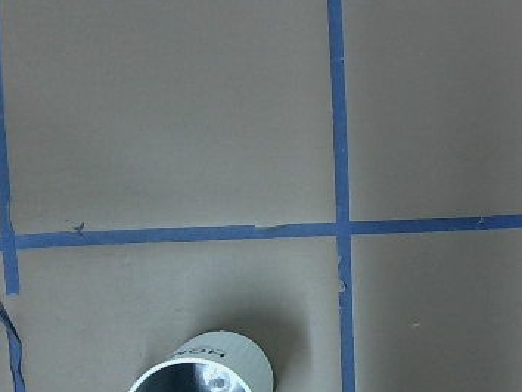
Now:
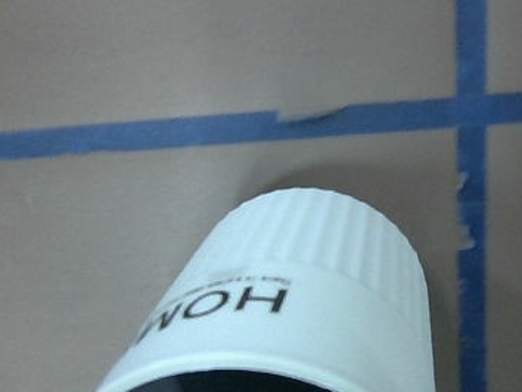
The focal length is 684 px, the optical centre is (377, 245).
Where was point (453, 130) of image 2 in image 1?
[335, 236]
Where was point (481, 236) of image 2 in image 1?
[347, 286]
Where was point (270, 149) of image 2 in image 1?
[250, 243]
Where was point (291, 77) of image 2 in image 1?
[262, 210]
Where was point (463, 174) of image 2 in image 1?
[339, 257]
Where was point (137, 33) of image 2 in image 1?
[192, 188]
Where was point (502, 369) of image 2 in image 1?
[358, 354]
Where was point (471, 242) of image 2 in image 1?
[343, 289]
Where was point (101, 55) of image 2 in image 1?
[172, 196]
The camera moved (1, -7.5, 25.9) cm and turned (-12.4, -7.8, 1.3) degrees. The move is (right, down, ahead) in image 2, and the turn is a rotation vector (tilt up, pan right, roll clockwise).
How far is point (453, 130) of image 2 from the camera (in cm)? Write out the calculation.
Match in image 1: (335, 236)
Lens distortion: small
With the camera's turn undone = (335, 236) rotated by (12.4, 7.8, -1.3) degrees = (427, 85)
Disparity in y = 85 − 130 = -45 px
Pixels from centre = 85 − 245 = -160 px
Depth = (focal length × move down − pixels from centre × move ahead) / disparity = (684 × (-7.5) − (-160) × 25.9) / (-45) = (-5130 − (-4144)) / (-45) = -986 / (-45) = 21.9 cm
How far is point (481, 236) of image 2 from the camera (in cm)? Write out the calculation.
Match in image 1: (347, 286)
Lens distortion: small
With the camera's turn undone = (347, 286) rotated by (12.4, 7.8, -1.3) degrees = (440, 136)
Disparity in y = 136 − 236 = -100 px
Pixels from centre = 136 − 245 = -109 px
Depth = (focal length × move down − pixels from centre × move ahead) / disparity = (684 × (-7.5) − (-109) × 25.9) / (-100) = (-5130 − (-2823.1)) / (-100) = -2306.9 / (-100) = 23.1 cm
